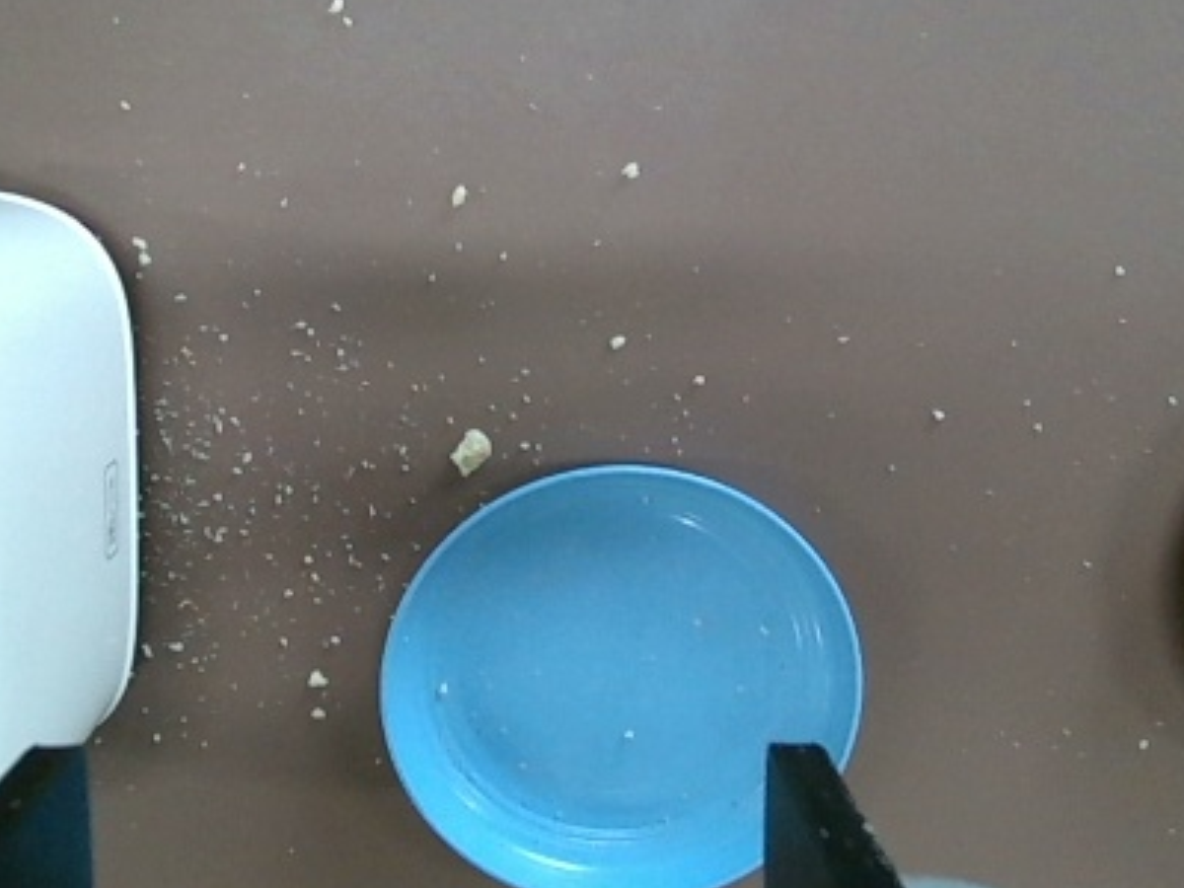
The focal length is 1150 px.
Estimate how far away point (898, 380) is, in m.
0.47
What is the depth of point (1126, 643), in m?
0.49
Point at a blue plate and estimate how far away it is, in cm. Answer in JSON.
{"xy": [602, 655], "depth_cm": 48.8}
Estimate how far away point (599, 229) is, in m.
0.46
